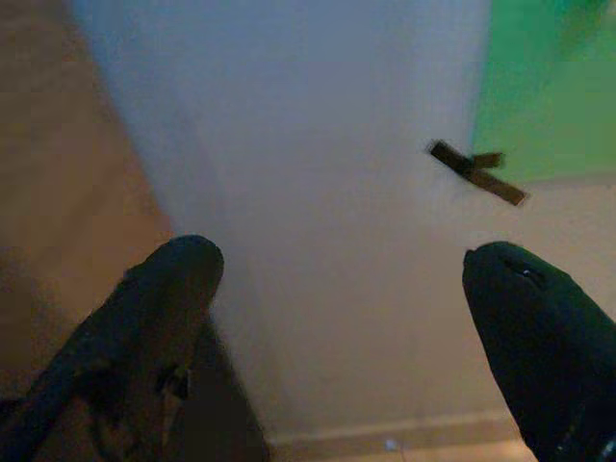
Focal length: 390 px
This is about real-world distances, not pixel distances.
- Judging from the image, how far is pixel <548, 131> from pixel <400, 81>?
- About 16.2 cm, straight-line.
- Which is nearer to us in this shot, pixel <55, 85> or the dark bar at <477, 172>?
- Pixel <55, 85>, it seems.
